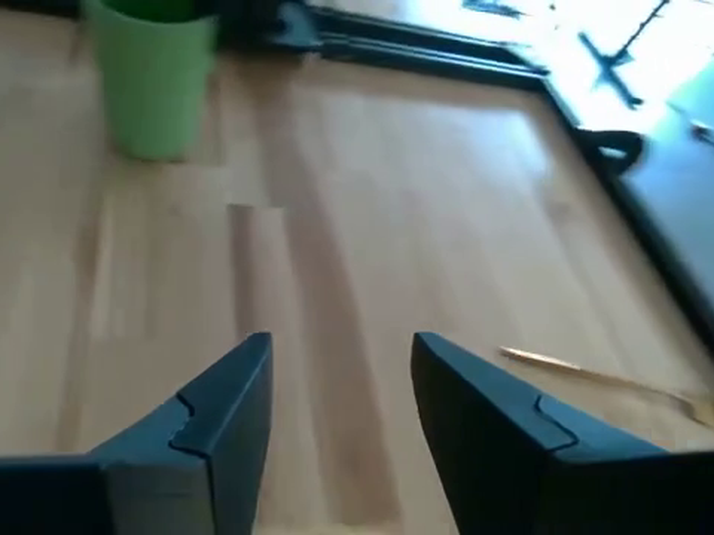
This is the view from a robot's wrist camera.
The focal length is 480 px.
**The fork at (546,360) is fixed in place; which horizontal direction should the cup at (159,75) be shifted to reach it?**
right

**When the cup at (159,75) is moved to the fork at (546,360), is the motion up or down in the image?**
down

